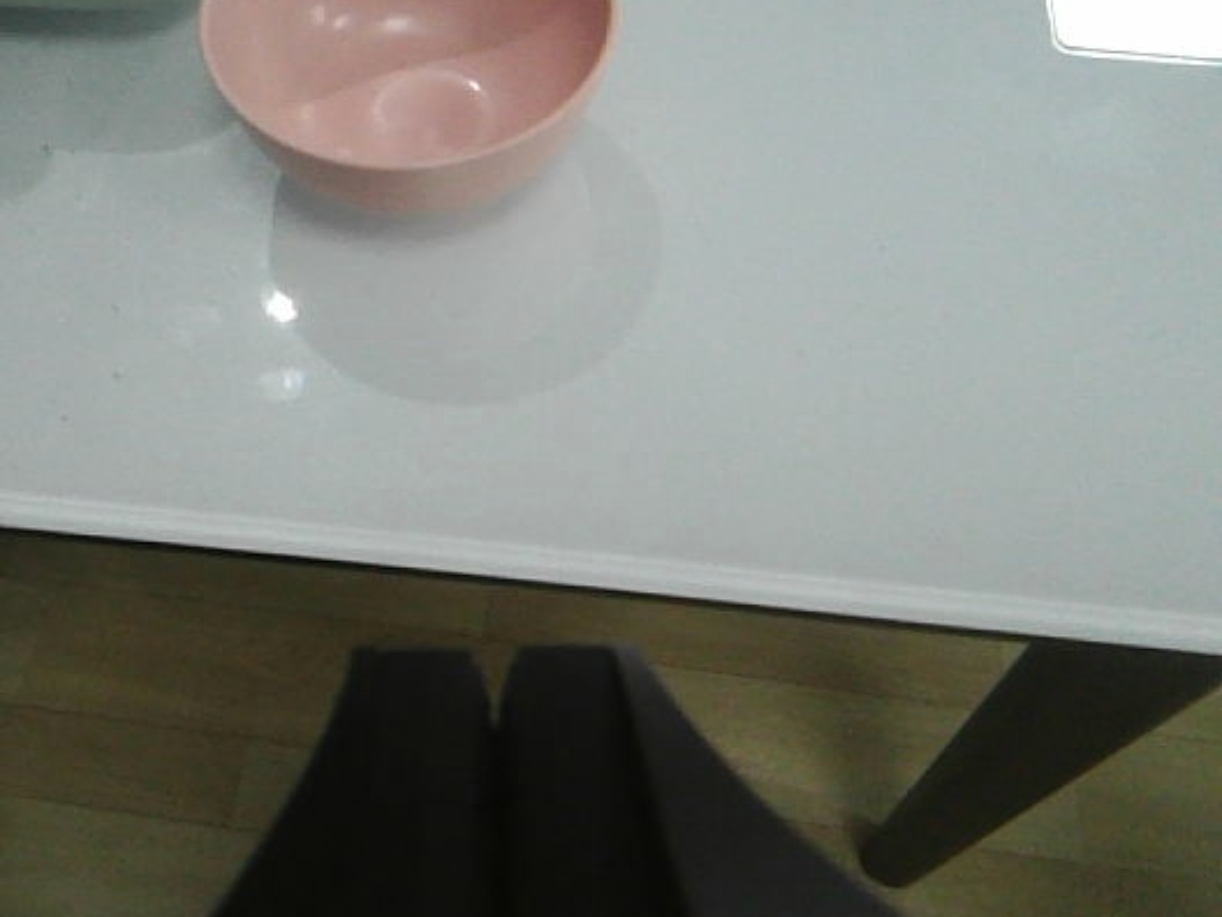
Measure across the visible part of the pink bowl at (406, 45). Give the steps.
Actual span ≈ 12.8 cm
Edges: (204, 53), (605, 53)
Span in pixels = 605 − 204 = 401 px
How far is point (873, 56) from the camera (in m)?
0.433
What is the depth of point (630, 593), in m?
0.334
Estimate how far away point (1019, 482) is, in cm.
34.6
